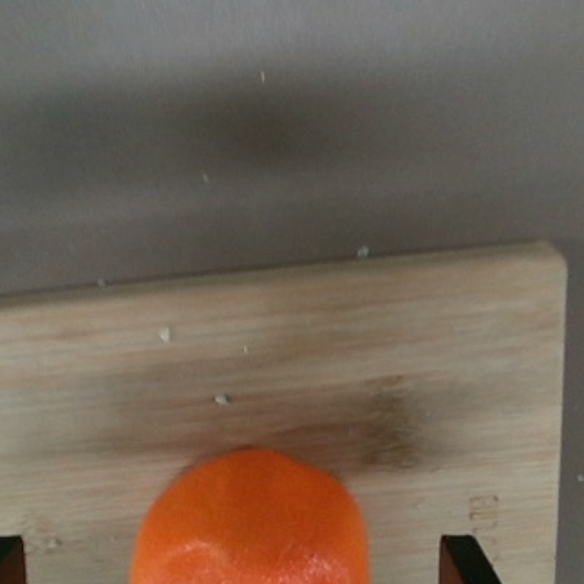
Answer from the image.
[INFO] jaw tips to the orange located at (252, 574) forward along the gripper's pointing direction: 1.4 cm
